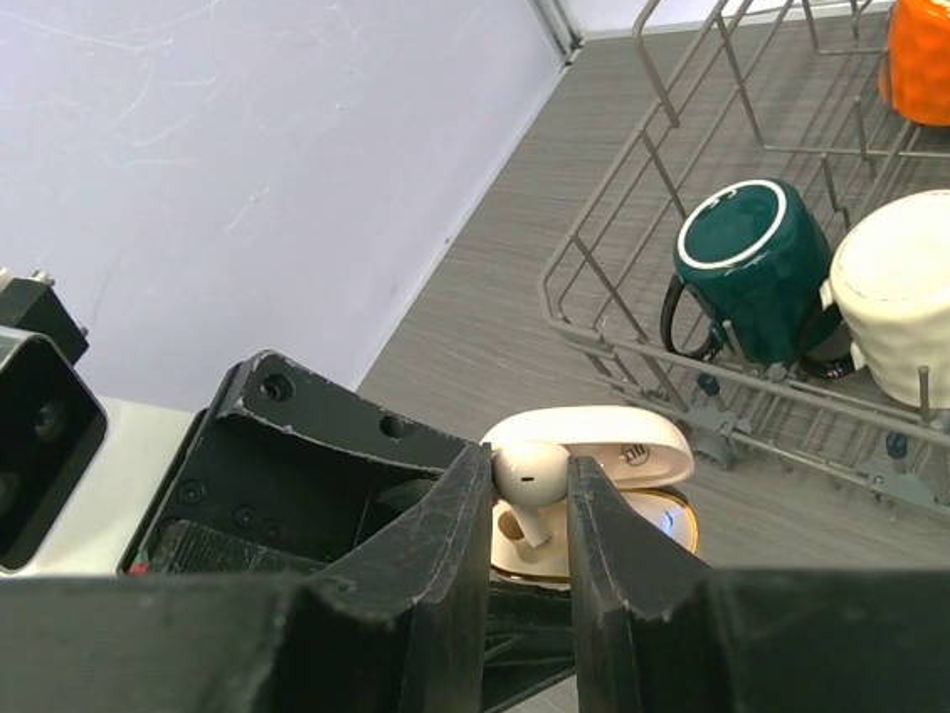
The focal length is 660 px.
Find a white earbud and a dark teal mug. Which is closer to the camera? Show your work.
White earbud: at (528, 468), depth: about 14.2 cm
Dark teal mug: at (752, 249), depth: about 36.5 cm
Compare the depths: 14.2 < 36.5
Answer: white earbud
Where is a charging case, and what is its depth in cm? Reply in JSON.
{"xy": [644, 454], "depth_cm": 15.0}
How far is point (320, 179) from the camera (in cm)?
67.2
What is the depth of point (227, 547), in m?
0.15
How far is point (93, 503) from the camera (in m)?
0.16
